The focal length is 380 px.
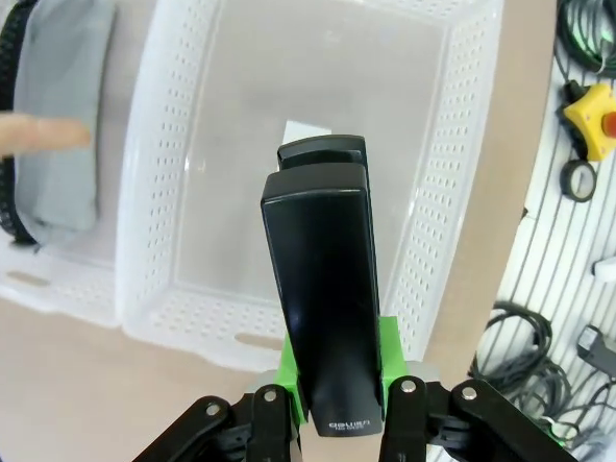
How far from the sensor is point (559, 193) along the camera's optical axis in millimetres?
432

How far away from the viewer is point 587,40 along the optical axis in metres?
0.368

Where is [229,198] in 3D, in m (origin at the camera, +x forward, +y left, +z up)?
(0.297, 0.062, 0.026)

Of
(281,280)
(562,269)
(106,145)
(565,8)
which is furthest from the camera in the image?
(562,269)

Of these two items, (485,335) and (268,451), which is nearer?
(268,451)

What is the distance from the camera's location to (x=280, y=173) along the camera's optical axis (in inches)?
3.93

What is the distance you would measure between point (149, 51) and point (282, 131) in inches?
4.72

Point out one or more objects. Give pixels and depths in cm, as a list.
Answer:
- small black stapler (323,317): 10.6 cm

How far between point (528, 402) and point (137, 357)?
1.787ft

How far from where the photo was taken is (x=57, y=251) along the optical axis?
304 mm

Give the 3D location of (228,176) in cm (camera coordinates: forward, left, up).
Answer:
(29.3, 6.3, 4.3)

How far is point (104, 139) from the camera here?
28.4 cm

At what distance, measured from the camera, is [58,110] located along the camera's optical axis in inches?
9.40

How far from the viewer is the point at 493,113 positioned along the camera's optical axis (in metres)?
0.286

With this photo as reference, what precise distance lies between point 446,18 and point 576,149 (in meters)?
0.303

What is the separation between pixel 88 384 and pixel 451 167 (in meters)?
0.409

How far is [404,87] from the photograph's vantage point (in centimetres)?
28.0

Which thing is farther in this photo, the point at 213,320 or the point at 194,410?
the point at 213,320
